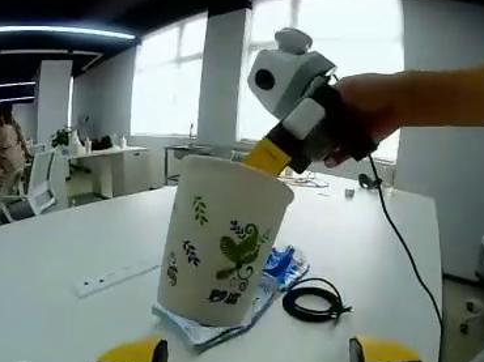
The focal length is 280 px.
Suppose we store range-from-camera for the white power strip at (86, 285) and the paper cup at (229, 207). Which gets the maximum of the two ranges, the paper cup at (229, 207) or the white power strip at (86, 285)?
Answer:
The white power strip.
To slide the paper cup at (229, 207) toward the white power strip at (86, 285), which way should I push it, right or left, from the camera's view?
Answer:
Left.
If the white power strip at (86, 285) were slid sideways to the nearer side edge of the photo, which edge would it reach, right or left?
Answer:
Left.
